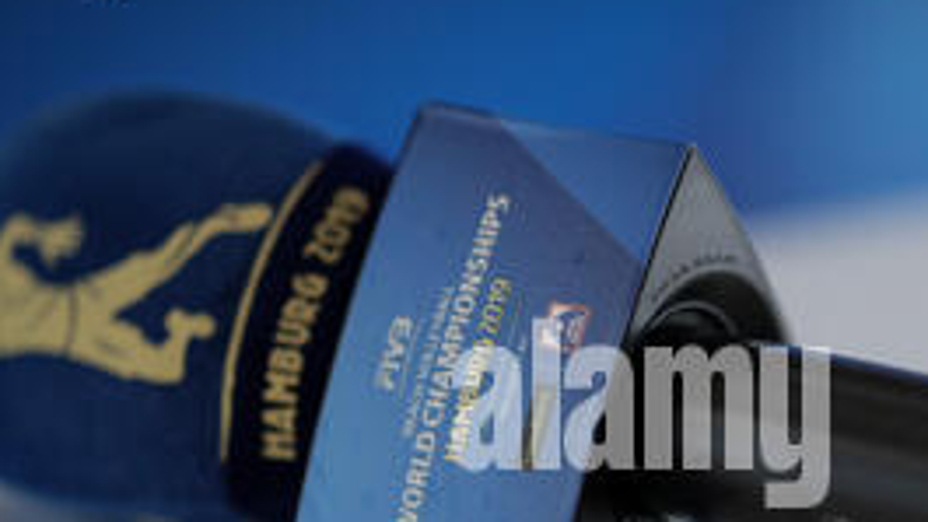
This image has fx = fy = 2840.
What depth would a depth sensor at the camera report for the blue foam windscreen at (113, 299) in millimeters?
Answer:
547 mm
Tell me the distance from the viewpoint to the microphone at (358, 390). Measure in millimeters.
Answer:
516 mm
